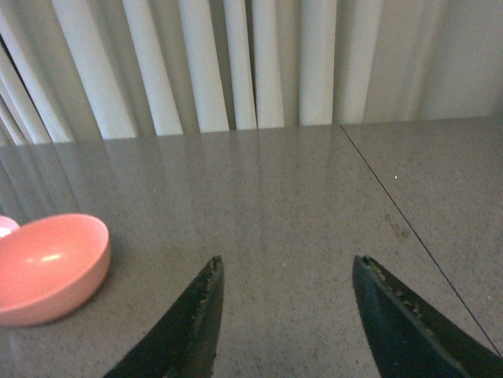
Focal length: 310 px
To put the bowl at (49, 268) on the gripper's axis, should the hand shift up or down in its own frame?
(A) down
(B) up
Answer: A
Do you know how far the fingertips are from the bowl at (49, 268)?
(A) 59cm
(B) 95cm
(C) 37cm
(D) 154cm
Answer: C
